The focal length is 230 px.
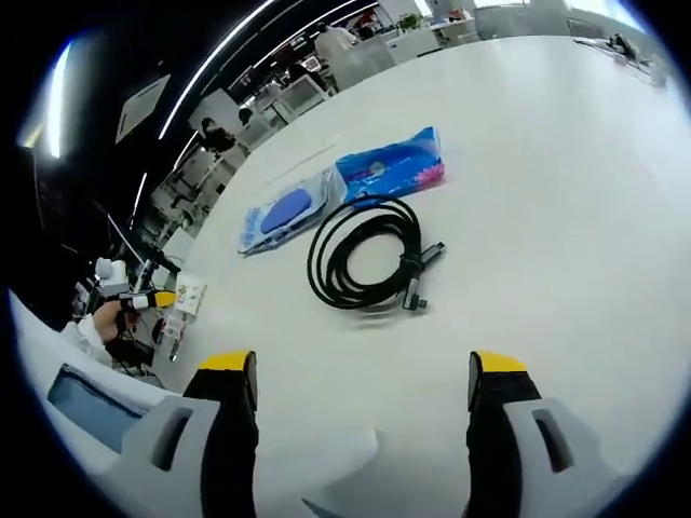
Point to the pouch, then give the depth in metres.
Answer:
(286,213), 0.345 metres

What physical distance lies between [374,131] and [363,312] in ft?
1.12

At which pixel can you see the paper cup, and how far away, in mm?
(190, 294), 389 mm

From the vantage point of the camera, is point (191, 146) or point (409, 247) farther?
point (191, 146)

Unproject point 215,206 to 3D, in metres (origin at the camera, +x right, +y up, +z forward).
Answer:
(-0.643, 0.204, 0.873)

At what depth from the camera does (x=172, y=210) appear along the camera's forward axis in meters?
3.96

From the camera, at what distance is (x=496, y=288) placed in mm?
141

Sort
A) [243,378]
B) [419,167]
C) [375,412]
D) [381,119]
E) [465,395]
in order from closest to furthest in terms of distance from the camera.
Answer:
[243,378] → [465,395] → [375,412] → [419,167] → [381,119]

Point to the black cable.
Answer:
(362,259)

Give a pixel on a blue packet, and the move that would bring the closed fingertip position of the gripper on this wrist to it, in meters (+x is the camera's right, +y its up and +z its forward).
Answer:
[394, 167], offset (0.034, 0.158, 0.135)

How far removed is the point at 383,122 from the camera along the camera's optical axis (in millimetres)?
389

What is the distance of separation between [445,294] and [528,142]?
206 mm

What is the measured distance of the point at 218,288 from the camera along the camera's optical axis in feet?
1.27

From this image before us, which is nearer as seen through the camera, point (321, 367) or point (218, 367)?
point (218, 367)

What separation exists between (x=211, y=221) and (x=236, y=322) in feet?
2.13

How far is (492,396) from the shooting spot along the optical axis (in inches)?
2.48

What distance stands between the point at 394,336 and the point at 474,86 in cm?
45.4

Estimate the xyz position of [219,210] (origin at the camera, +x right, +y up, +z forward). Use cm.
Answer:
(-53.3, 15.8, 75.7)

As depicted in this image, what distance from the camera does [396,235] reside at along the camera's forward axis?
0.719 feet

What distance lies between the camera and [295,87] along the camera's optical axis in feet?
6.59

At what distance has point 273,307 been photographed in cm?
26.2
